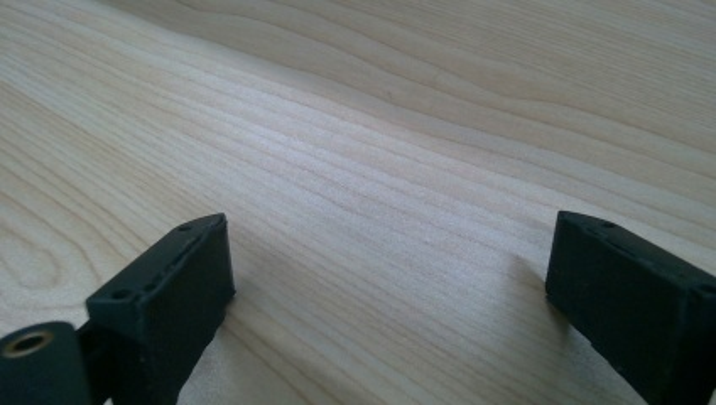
Operator: Say whether the spot at pixel (168,103) sits closer to the lens than the spot at pixel (282,257) does.
Robot: Nope.
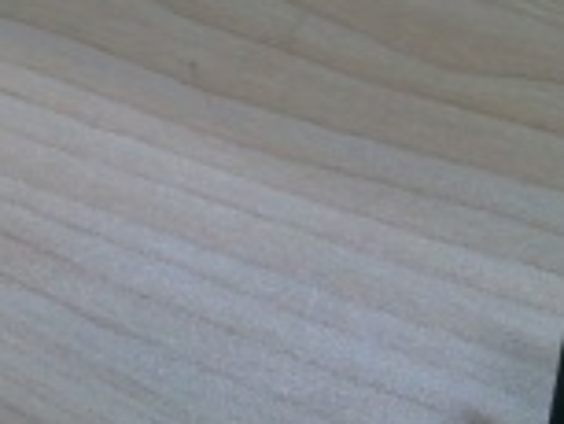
Operator: Say whether the spot at pixel (455,71) sits closer to the lens than the spot at pixel (248,267) does.
Robot: Nope.
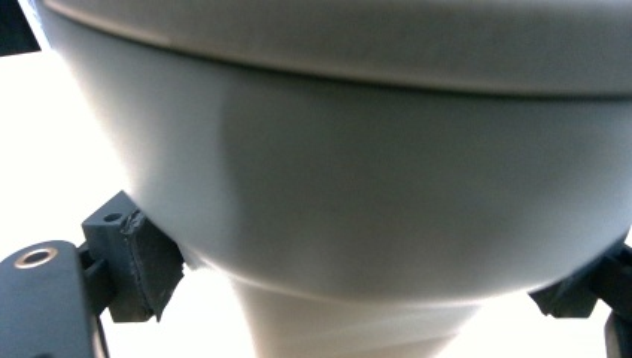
Operator: Say whether the spot at pixel (58,196) sits closer to the lens than the spot at pixel (64,121) does.
Robot: Yep.
